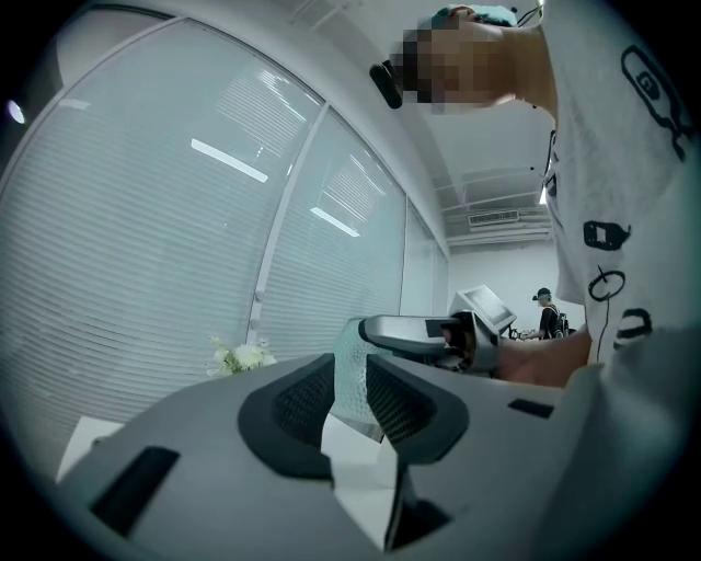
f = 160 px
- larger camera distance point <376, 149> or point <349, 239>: point <376, 149>
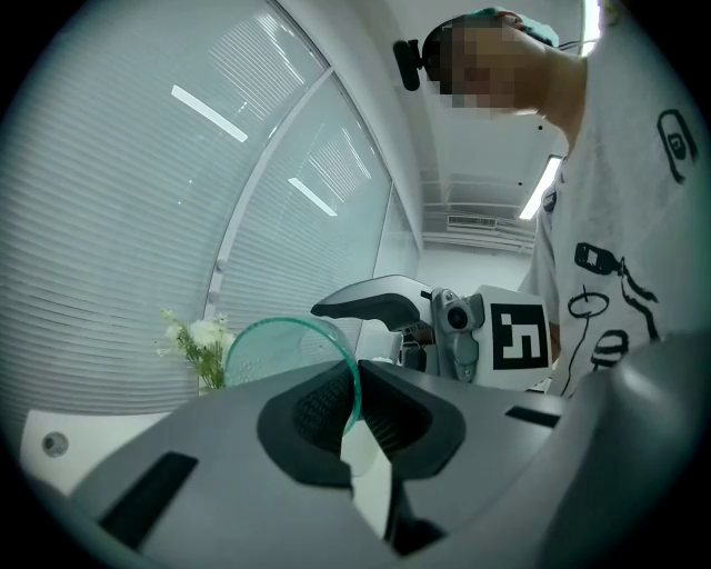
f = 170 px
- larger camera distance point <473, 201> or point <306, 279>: point <473, 201>
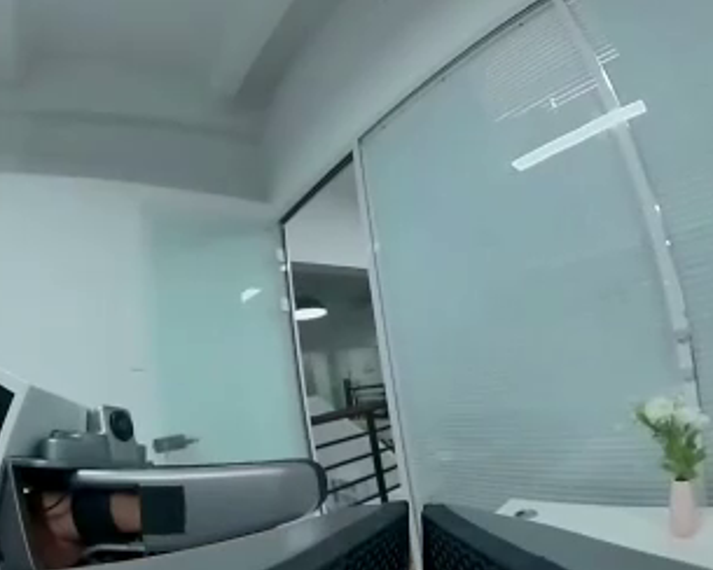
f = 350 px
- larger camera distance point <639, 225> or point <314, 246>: point <314, 246>
